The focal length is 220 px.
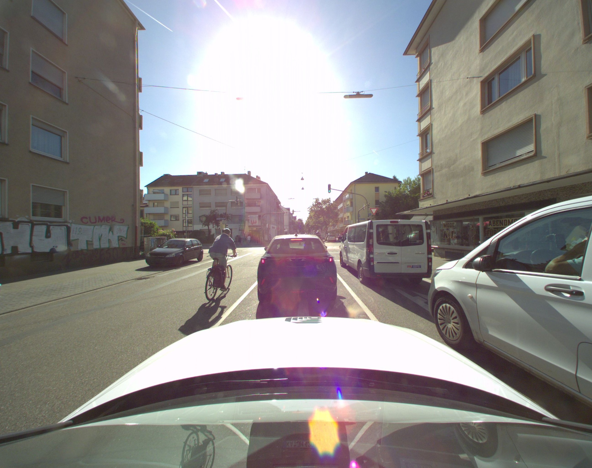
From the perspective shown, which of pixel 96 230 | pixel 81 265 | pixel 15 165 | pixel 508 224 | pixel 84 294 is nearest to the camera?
pixel 508 224

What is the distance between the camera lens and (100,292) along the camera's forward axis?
636cm

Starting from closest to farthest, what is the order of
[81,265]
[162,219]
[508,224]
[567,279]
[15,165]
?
[567,279]
[508,224]
[15,165]
[81,265]
[162,219]

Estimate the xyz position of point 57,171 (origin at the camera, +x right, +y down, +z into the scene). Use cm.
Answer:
(-1087, -270, 994)

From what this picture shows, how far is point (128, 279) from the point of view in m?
8.31

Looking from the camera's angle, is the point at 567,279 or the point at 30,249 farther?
the point at 30,249

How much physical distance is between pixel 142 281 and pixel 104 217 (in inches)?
283

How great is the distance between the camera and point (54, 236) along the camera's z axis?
9.78 metres

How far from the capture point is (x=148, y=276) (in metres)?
9.07

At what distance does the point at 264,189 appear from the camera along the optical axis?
47.3 metres

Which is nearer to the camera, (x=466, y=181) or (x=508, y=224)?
(x=508, y=224)

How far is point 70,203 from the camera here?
10.5 metres

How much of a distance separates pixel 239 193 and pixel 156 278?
1624 inches

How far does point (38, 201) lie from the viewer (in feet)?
30.4

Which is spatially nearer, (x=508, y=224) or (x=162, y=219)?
(x=508, y=224)

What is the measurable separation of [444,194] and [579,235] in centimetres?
1298

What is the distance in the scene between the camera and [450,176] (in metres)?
12.3

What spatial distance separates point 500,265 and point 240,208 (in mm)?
47605

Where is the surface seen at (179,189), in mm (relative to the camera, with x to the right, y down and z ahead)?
(-26083, -9100, 47751)

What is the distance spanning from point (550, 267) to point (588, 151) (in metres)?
7.94

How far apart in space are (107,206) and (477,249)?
16249 mm

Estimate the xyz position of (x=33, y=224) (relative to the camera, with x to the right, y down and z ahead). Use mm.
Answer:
(-10850, -331, 9015)

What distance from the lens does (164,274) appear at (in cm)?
920
